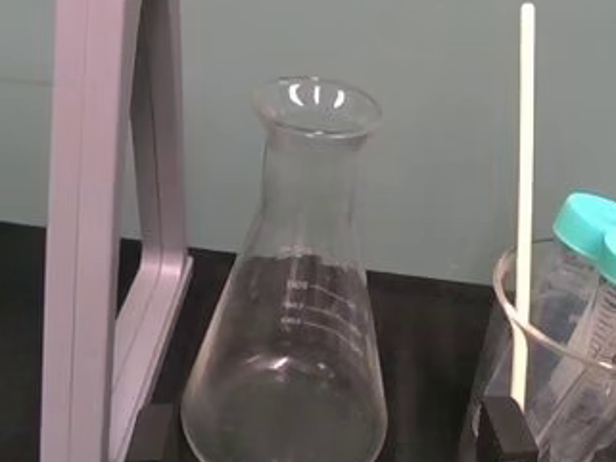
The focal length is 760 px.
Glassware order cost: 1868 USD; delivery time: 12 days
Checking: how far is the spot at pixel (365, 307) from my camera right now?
28.6 cm.
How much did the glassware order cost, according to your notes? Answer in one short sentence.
The glassware order cost 1868 USD.
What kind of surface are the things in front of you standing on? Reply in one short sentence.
They are standing on a dark, black surface.
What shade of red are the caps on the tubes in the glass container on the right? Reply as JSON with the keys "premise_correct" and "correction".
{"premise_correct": false, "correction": "The caps are turquoise, not red."}
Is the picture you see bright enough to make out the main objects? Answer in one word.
Yes
